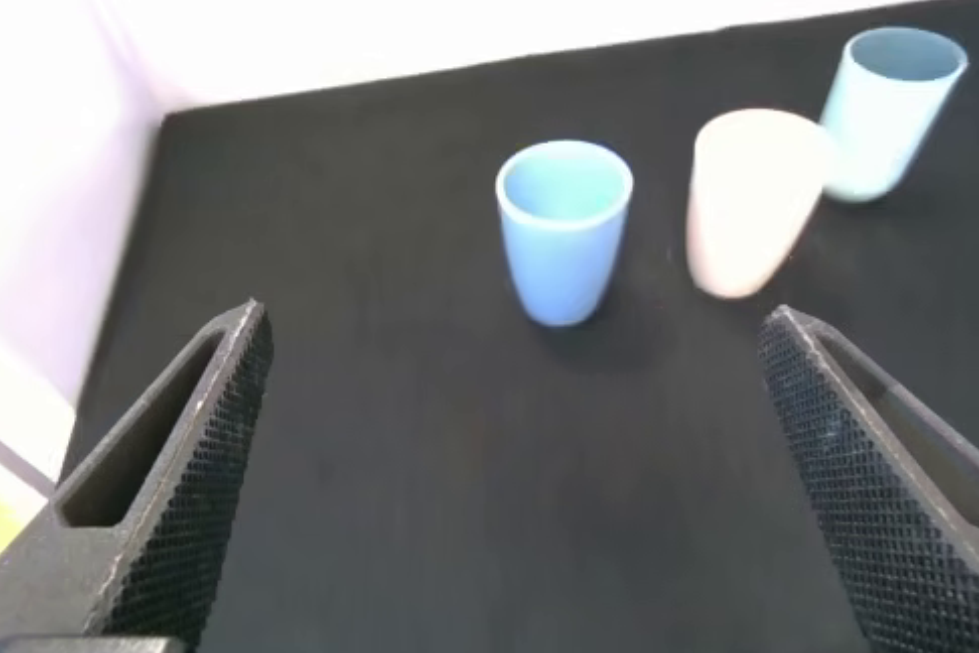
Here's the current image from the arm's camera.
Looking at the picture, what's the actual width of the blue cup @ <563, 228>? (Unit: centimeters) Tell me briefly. The width of the blue cup @ <563, 228> is 7.2 cm.
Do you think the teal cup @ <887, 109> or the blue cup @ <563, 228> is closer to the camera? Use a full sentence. When the teal cup @ <887, 109> and the blue cup @ <563, 228> are compared by distance to the camera, the closer is the blue cup.
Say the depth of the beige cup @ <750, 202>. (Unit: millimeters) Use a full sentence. From where the picture was taken, the beige cup @ <750, 202> is about 385 mm away.
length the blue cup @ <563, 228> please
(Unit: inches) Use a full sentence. From one end to the other, the blue cup @ <563, 228> is roughly 4.6 in.
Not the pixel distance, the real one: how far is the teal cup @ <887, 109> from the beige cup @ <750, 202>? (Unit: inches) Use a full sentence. Measured in 3D, the distance from the teal cup @ <887, 109> to the beige cup @ <750, 202> is 5.0 in.
